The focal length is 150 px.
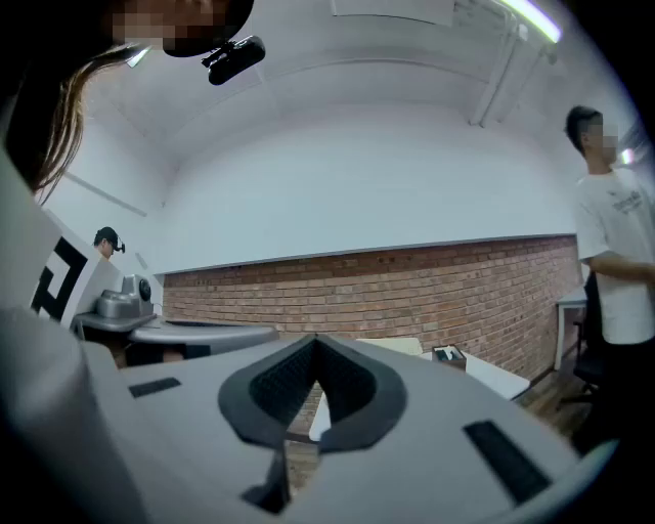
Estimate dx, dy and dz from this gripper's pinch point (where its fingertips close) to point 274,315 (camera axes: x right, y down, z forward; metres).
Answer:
(-0.324, 0.332, 0.922)

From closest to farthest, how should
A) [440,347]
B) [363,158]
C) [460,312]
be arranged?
[440,347] → [460,312] → [363,158]

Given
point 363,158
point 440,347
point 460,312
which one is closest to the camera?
point 440,347

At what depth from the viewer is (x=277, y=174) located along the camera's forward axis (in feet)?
3.328

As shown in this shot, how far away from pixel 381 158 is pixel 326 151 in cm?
39.9

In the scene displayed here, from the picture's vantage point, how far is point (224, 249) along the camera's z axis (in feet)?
3.353

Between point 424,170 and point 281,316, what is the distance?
146.0 cm

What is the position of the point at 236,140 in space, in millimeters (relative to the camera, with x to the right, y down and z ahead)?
(-799, -1136, 1128)

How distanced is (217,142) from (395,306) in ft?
7.175

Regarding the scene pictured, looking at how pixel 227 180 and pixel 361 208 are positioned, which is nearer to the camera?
pixel 361 208

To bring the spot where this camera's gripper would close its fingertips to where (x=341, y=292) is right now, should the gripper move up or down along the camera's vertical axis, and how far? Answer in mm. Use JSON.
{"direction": "down", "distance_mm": 148}

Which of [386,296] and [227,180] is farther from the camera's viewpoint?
[227,180]

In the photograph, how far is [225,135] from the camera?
3.879 ft

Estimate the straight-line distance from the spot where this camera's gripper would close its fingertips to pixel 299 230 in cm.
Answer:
88.6

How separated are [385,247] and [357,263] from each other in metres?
0.217

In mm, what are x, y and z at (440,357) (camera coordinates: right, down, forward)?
(554, 451, 546)

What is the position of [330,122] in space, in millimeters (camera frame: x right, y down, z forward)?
(69, -1162, 1035)

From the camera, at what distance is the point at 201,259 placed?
3.467ft

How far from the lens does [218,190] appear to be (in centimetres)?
107.0

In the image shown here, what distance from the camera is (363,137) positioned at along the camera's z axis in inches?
39.43

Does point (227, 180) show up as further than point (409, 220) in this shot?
Yes

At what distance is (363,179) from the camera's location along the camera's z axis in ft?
3.117

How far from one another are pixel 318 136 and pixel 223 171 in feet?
2.774

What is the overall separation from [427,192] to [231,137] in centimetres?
179.1

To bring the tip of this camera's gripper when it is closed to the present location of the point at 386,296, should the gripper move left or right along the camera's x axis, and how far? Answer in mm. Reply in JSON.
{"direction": "right", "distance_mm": 415}

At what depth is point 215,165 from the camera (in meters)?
1.121

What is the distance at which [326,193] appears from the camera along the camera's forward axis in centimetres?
96.3
